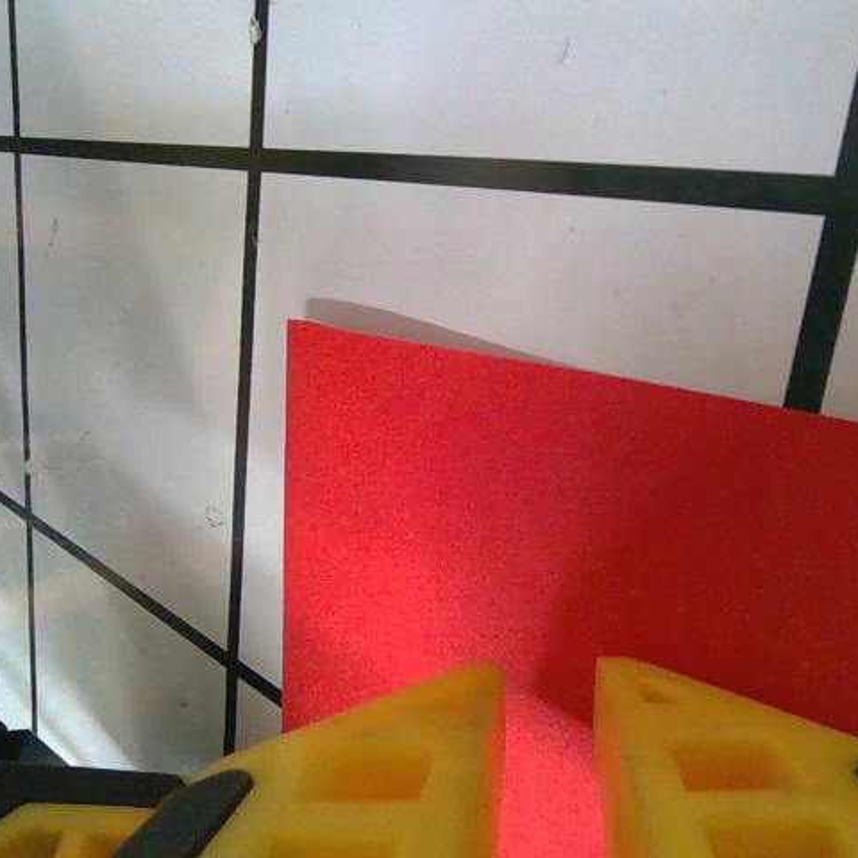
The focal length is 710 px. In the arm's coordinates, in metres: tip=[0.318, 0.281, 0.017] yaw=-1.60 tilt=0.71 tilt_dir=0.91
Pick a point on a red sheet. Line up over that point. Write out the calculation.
Red sheet: at (540, 519)
Spot straight below the gripper: (566, 686)
Gap right in the image ≈ -0.003 m
Gap up in the image ≈ 0.023 m
Image right, in the arm's axes = (cos(yaw), sin(yaw)) = (cos(-1.60), sin(-1.60)) = (-0.029, -1.000)
Image up, in the arm's axes = (-sin(yaw), cos(yaw)) = (1.000, -0.029)
Move = gap right * image right + gap up * image up = -0.003 * (-0.029, -1.000) + 0.023 * (1.000, -0.029) = (0.023, 0.002) m
Goal = tip + move = (0.318, 0.281) + (0.023, 0.002) = (0.341, 0.283) m
Distance to move = sqrt(0.023^2 + 0.002^2) = 0.023 m
Lined up before moving (within 0.02 m)? 0.023 >= 0.02, so no
